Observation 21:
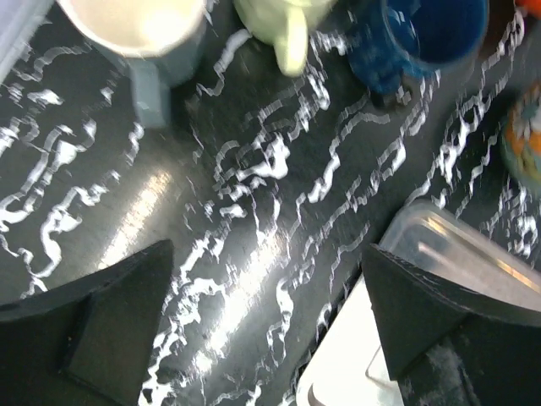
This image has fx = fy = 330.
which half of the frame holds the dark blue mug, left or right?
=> right
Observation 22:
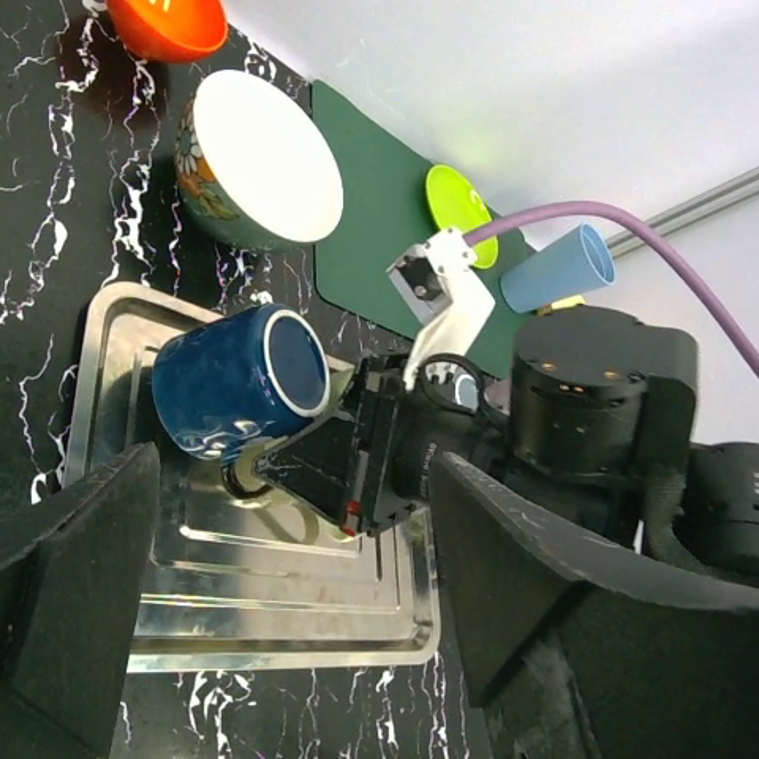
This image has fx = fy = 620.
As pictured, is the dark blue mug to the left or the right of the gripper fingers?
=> left
